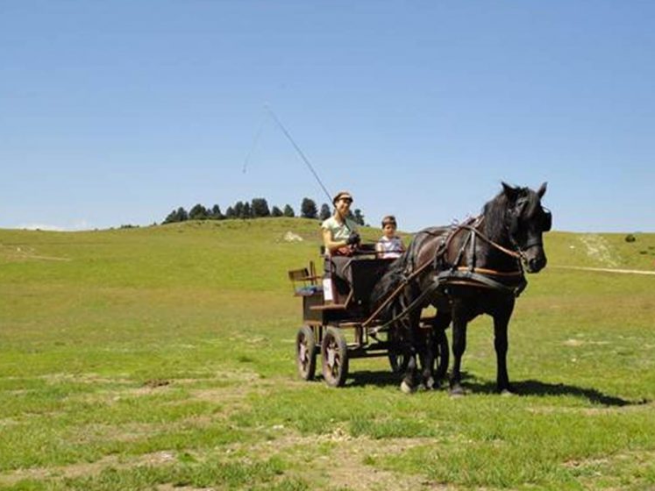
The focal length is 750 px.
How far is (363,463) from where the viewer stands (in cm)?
763

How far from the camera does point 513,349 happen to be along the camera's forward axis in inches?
872

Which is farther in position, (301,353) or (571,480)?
(301,353)

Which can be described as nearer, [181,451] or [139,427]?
[181,451]

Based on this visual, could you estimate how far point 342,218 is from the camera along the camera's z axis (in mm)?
13891

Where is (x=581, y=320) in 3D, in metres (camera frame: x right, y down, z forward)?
(11.03, 3.25, 32.51)

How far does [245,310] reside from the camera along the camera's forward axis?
46809 millimetres

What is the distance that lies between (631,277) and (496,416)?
2526 inches

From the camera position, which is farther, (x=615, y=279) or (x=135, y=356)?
(x=615, y=279)

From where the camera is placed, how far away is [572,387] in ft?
40.9

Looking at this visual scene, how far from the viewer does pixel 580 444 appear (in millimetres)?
7736

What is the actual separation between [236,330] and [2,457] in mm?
24981

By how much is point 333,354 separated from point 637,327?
1799 centimetres

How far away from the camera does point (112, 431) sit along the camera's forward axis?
9959 mm

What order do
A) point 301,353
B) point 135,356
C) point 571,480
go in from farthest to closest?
point 135,356
point 301,353
point 571,480

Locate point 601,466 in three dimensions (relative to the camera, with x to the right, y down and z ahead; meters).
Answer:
(2.59, 2.09, 7.06)

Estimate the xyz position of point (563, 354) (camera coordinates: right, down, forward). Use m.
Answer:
(6.34, 2.94, 20.16)

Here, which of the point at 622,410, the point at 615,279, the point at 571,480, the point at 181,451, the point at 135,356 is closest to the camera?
the point at 571,480

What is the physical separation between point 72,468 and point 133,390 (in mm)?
6697

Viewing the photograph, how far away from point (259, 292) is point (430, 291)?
51.1 m

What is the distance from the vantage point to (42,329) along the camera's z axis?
35.1m

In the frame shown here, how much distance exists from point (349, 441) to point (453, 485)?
85.5 inches

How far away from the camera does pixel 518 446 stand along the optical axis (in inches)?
304
